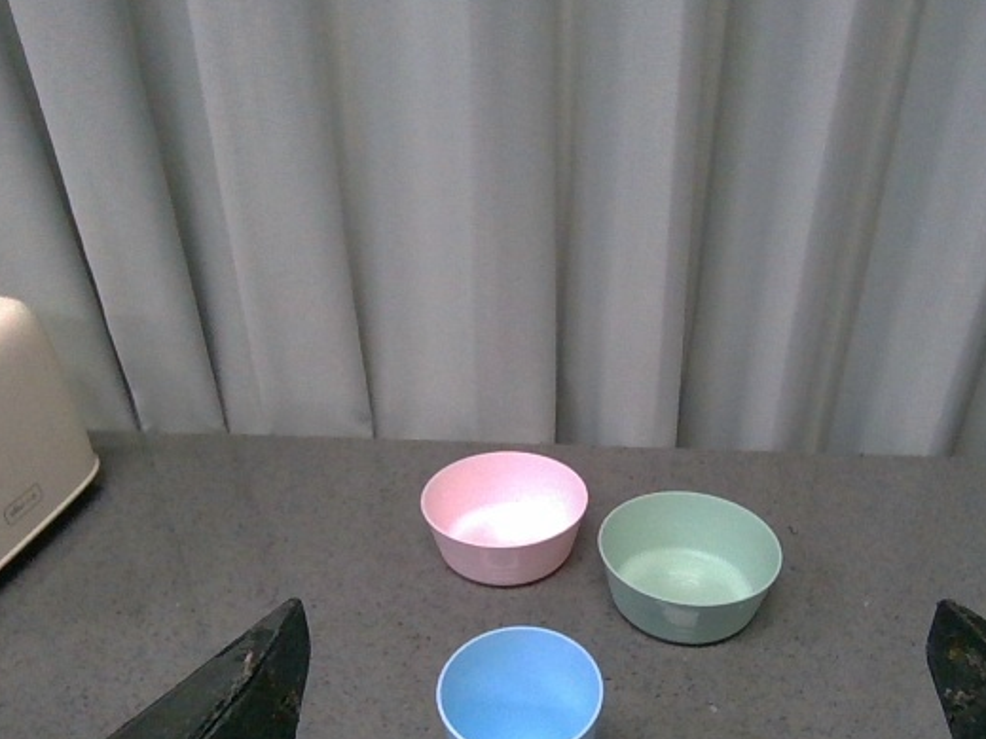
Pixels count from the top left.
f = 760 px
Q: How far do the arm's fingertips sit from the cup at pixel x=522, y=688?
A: 317 mm
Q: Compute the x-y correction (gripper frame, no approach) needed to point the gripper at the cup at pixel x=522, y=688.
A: 19 mm to the left, 239 mm down
